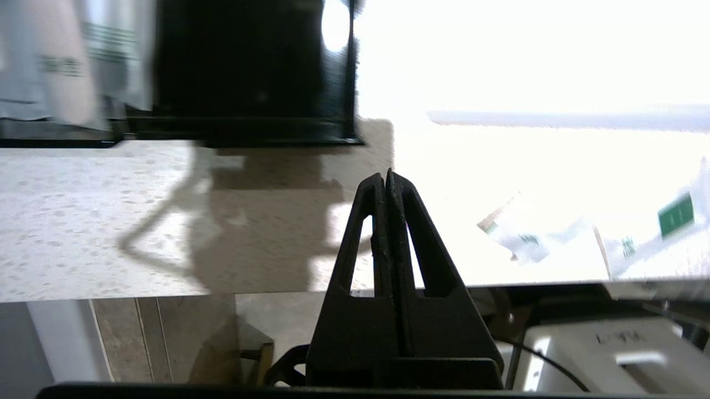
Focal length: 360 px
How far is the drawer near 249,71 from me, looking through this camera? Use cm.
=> 21.1 centimetres
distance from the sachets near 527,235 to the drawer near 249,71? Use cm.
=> 23.1 centimetres
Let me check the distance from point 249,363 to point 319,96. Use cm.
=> 132.8 centimetres
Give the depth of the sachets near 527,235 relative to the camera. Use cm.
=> 28.2 centimetres
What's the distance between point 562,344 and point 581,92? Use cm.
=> 30.1 centimetres
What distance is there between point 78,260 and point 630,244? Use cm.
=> 41.4 centimetres
